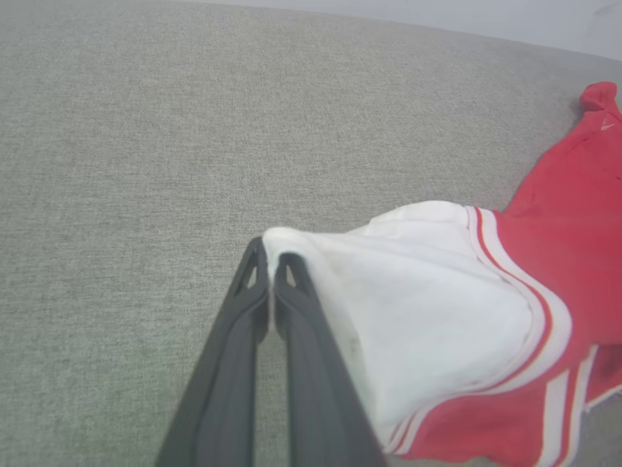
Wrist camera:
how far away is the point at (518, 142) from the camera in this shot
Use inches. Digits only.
10.4
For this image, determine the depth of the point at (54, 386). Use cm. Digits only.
12.0
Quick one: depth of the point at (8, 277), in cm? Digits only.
13.3
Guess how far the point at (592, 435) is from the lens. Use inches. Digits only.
6.2
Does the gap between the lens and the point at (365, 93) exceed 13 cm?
Yes
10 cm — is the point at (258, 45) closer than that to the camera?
No
